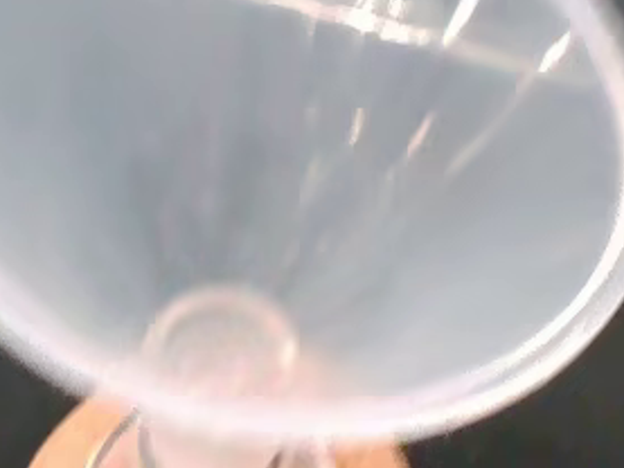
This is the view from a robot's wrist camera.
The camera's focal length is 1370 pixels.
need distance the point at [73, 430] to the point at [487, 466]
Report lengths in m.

0.088 meters

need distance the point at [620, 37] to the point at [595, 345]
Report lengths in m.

0.093 meters

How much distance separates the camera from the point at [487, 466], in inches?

11.6 inches

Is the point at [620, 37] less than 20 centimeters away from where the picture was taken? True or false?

false

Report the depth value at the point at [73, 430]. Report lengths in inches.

10.7 inches

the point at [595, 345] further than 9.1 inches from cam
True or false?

true

